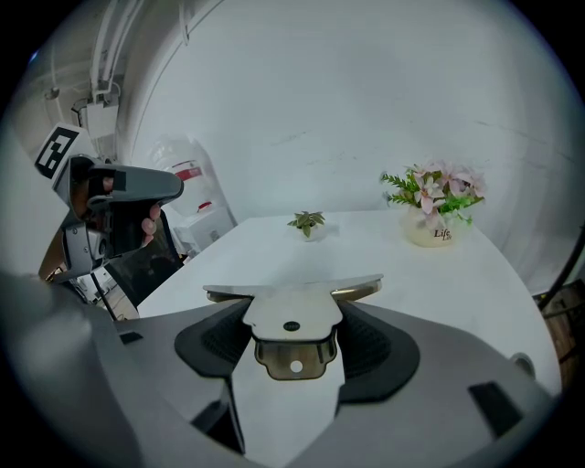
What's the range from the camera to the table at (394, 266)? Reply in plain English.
The table at (394, 266) lies at roughly 22.5 cm from the camera.
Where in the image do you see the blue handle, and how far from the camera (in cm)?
I can't see the blue handle here.
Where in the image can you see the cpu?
I'd need a view that shows the cpu, and this one doesn't.
